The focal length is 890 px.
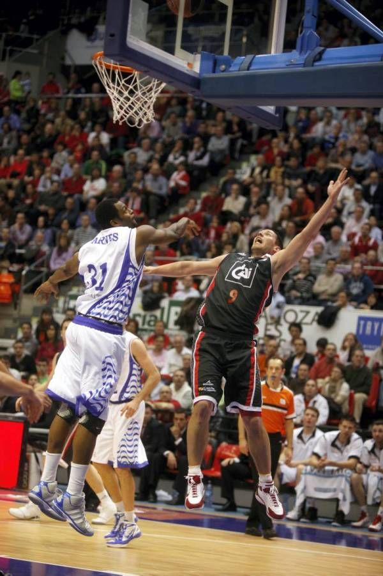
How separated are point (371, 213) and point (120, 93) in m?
8.19

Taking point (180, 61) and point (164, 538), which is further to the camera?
point (164, 538)

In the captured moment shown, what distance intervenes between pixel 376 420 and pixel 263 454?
6570 millimetres

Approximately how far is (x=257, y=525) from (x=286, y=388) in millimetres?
1715

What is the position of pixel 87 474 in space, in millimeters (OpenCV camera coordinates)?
(-1183, 2112, 10055)

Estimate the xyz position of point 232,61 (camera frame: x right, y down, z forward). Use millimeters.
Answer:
(338, -1887, 7410)

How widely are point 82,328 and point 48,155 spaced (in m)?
16.1

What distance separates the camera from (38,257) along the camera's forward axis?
19266 millimetres

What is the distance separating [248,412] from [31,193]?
15.0 metres

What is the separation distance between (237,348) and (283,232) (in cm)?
959

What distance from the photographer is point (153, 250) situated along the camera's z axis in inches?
691

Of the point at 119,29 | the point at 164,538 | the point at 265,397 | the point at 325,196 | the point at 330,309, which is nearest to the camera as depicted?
the point at 119,29

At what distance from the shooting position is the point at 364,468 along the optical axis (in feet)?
40.9

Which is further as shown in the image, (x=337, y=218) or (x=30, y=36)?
(x=30, y=36)

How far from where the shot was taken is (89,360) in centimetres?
684

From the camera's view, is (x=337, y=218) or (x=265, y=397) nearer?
(x=265, y=397)

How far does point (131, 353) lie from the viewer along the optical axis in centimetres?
949

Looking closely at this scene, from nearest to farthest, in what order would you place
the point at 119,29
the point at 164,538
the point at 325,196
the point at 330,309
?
the point at 119,29 → the point at 164,538 → the point at 330,309 → the point at 325,196

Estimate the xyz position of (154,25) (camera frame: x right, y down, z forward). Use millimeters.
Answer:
(-295, -2105, 7137)

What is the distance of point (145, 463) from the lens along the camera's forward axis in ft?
30.5

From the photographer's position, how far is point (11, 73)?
86.4 feet

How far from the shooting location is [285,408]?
1071 cm

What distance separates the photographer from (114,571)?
643 centimetres
